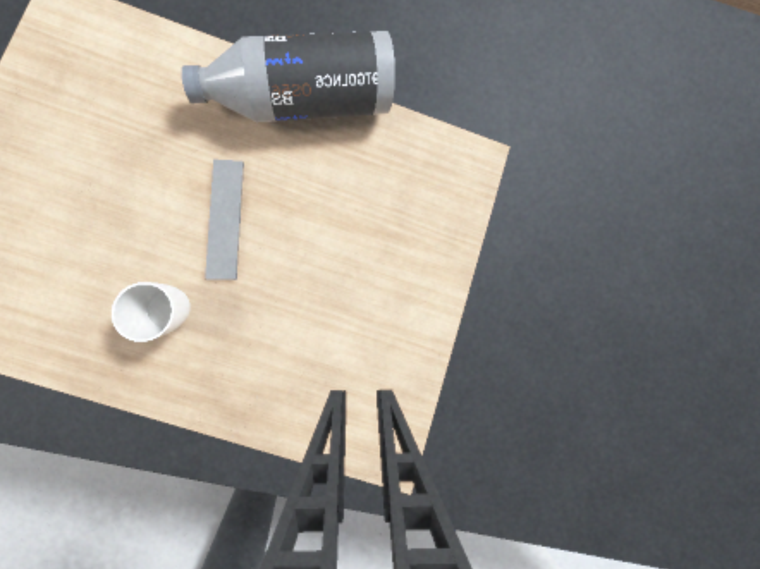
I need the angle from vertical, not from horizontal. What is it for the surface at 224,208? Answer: 90°
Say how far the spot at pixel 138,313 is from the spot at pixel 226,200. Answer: 124 millimetres
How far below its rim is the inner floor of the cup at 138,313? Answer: 45 millimetres
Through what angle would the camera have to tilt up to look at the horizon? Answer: 80°
